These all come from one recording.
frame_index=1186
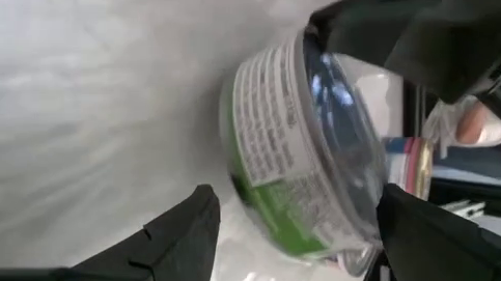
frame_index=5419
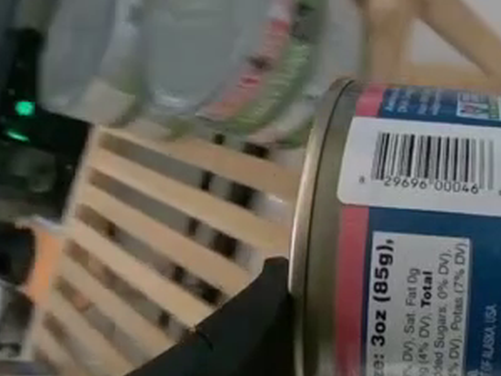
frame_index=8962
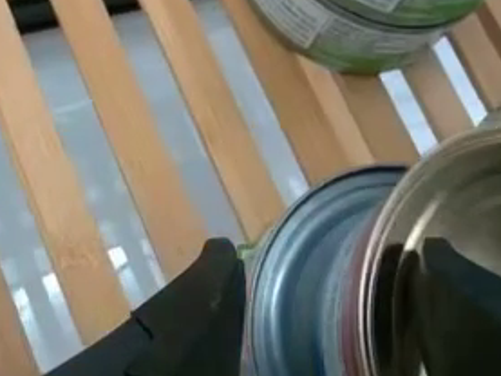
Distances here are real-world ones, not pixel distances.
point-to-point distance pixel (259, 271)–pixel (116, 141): 7 cm
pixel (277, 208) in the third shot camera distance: 19 cm
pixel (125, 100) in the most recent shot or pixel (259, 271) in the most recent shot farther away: pixel (125, 100) in the most recent shot
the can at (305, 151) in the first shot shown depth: 10 cm
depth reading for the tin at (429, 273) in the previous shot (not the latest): 8 cm
